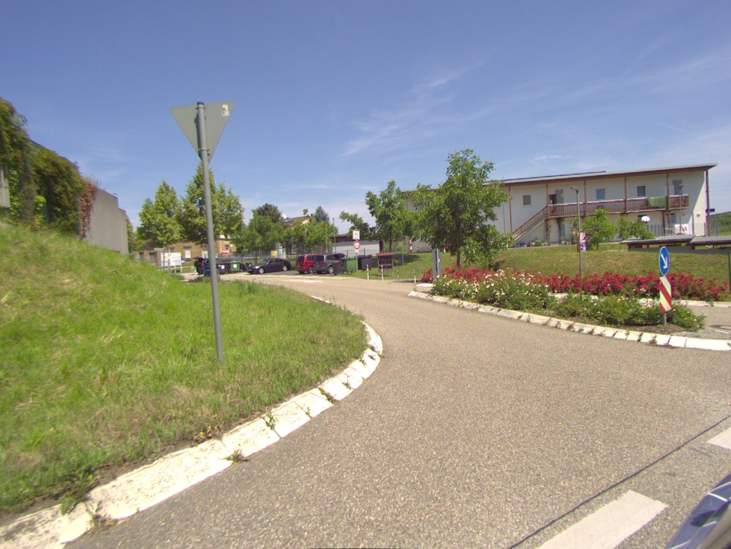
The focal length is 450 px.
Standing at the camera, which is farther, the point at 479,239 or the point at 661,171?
the point at 661,171

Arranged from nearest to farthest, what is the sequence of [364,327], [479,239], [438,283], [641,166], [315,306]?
[364,327]
[315,306]
[438,283]
[479,239]
[641,166]

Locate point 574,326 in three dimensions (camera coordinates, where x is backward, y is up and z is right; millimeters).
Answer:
(-10716, -1174, 4875)

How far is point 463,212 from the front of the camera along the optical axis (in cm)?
2644

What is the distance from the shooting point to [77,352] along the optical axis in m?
5.86

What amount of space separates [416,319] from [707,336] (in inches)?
236

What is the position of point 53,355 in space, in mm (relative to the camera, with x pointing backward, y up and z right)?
(-5954, -1031, -4139)

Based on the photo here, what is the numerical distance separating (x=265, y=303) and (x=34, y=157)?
8.44m

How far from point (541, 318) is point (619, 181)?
4109 centimetres

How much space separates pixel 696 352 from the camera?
8.15 metres

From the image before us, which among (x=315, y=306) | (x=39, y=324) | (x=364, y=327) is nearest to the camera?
(x=39, y=324)

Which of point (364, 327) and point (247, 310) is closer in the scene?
point (364, 327)

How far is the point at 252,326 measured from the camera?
9699mm

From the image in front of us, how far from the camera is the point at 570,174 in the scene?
45.0 meters

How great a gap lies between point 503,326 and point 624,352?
9.97ft

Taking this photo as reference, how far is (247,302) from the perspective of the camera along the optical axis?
14.5m

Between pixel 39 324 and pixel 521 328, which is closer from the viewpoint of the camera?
pixel 39 324

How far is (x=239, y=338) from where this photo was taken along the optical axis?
828 centimetres

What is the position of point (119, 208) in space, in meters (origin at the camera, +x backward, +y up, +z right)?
(-22.34, 3.17, -12.25)

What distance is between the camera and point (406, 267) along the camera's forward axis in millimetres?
35943

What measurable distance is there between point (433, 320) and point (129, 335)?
693 centimetres

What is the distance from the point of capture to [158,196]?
36912 millimetres

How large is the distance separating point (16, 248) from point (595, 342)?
12.3 meters
